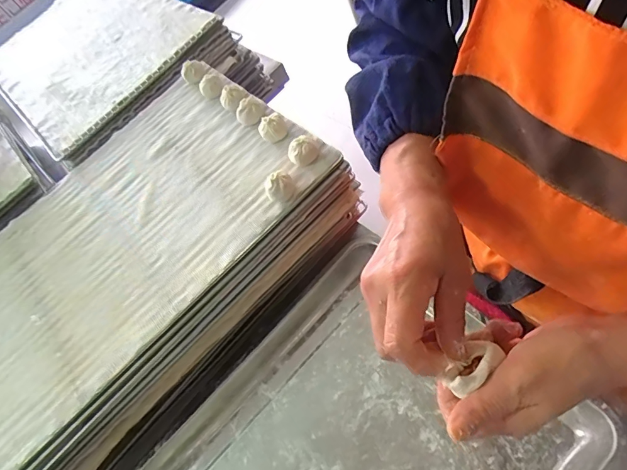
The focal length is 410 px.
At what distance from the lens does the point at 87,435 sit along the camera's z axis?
0.52 meters

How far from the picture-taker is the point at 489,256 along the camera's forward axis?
1.373 feet

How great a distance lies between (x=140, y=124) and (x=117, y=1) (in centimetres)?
45.5

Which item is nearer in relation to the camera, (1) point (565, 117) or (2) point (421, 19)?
(1) point (565, 117)

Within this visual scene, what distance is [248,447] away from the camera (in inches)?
22.12

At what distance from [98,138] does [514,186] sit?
710 mm

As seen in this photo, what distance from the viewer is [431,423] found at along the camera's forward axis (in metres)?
0.50

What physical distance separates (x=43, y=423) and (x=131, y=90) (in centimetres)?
56.1

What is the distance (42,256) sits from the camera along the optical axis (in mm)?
646

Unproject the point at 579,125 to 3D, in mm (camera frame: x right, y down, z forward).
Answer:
(141, -58, 211)

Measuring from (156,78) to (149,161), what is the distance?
19.5 cm

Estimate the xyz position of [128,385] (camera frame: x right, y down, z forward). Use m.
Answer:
(-0.224, 0.184, 0.519)

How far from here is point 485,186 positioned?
0.31m

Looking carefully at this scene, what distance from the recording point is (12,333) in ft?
1.96

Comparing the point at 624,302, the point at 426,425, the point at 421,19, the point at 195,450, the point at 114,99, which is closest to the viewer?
the point at 624,302

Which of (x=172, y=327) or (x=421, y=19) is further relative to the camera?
(x=172, y=327)

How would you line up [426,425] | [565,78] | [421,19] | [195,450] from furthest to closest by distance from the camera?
[195,450], [426,425], [421,19], [565,78]

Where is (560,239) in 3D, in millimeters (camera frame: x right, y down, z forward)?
(171, 3, 277)

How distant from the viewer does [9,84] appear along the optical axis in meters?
0.93

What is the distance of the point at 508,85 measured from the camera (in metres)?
0.24

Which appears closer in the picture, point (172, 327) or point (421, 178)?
point (421, 178)

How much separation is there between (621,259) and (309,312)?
0.42 metres

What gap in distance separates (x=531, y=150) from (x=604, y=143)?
0.05 m
